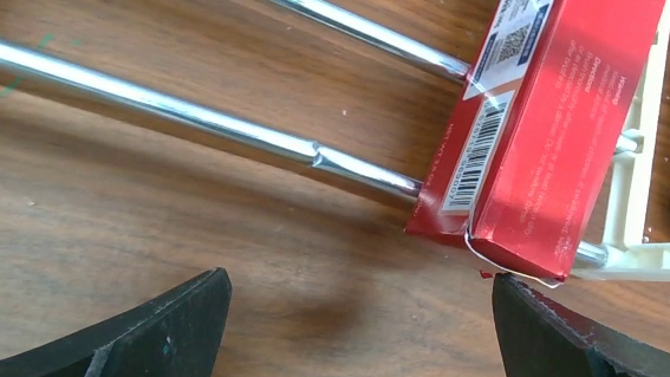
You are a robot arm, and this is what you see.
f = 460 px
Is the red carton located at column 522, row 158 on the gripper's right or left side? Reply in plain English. To reach the red carton located at column 522, row 158, the hand has to go right.
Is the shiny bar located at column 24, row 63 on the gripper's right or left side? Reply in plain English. To reach the shiny bar located at column 24, row 63, the hand has to go left.
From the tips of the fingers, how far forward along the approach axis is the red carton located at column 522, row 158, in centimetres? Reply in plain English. Along where the gripper points, the separation between its tips and the red carton located at column 522, row 158 is 2.4 centimetres.
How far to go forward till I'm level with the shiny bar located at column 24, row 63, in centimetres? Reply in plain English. In the gripper's forward direction, the gap from the tips to the shiny bar located at column 24, row 63 measures 5.0 centimetres.
